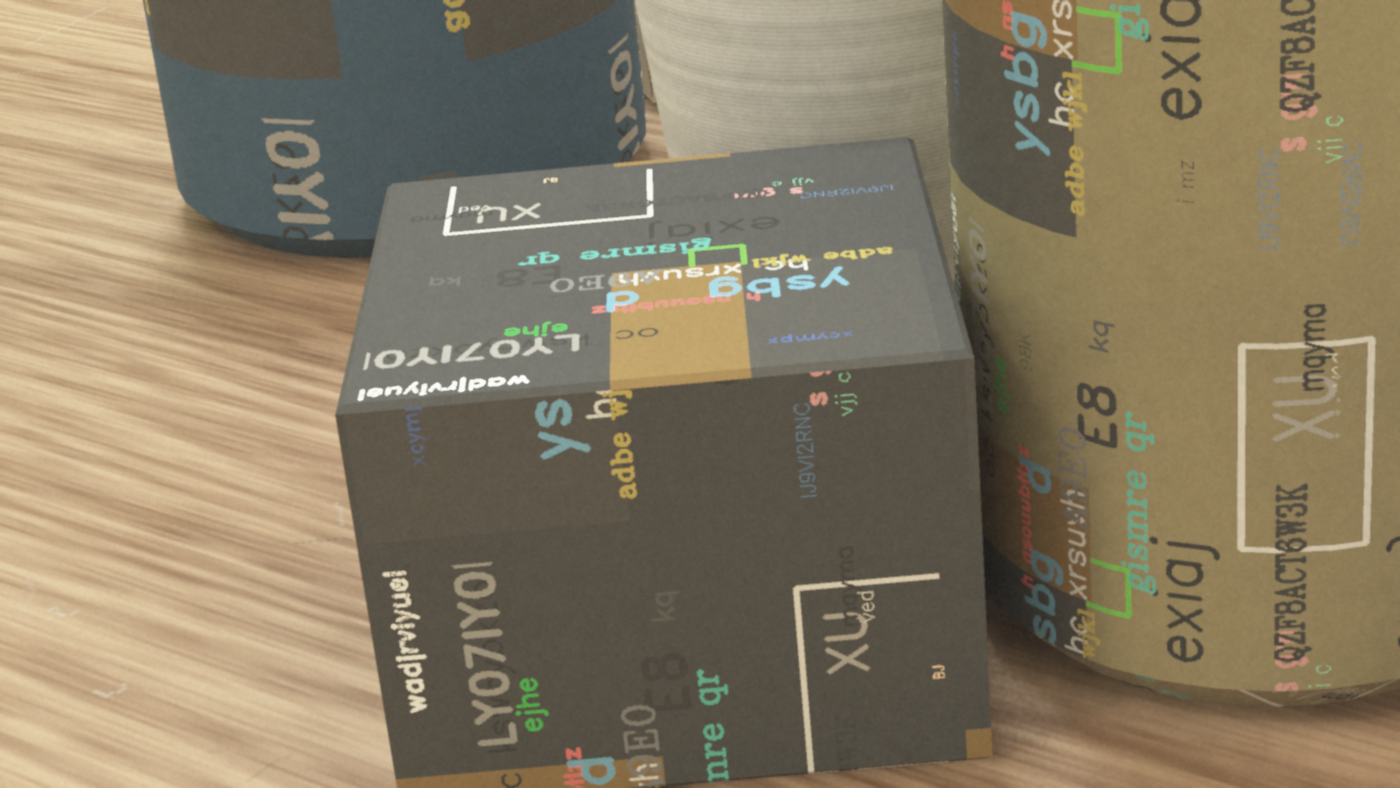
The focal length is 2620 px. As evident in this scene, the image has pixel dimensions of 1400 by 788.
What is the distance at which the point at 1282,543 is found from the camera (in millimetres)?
289

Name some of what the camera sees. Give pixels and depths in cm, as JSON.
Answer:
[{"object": "box", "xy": [668, 473], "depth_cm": 28.3}]

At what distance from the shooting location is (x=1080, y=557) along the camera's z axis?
301mm

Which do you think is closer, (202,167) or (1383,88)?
(1383,88)

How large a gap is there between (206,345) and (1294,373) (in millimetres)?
205

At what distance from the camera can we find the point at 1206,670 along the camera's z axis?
0.298 metres

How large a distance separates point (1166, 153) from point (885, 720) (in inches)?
2.85

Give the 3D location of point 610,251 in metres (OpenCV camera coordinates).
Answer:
(-0.011, -0.017, 0.311)

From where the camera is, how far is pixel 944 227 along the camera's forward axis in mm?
368

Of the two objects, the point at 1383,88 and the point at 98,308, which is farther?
the point at 98,308

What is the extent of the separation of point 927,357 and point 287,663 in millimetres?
102

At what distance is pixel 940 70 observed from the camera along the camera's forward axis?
355mm

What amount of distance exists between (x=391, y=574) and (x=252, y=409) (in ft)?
0.399

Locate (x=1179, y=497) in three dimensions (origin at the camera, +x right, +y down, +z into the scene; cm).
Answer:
(5.3, 1.1, 29.0)

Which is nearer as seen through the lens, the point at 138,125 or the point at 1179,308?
the point at 1179,308

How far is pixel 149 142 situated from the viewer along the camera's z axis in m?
0.518

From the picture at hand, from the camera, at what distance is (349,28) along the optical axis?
1.408 feet

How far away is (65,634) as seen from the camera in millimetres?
345
